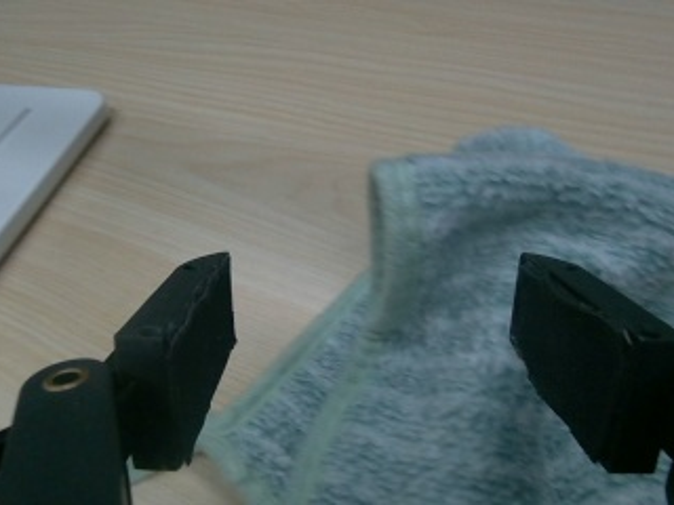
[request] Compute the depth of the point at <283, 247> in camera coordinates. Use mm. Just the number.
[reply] 192
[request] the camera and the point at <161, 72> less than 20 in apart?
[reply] yes
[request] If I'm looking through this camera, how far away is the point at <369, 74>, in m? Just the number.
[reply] 0.274
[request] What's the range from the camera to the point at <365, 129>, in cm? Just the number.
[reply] 24.1
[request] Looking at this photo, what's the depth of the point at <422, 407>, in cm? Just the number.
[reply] 13.2
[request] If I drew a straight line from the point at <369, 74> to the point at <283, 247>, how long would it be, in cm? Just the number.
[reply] 13.9
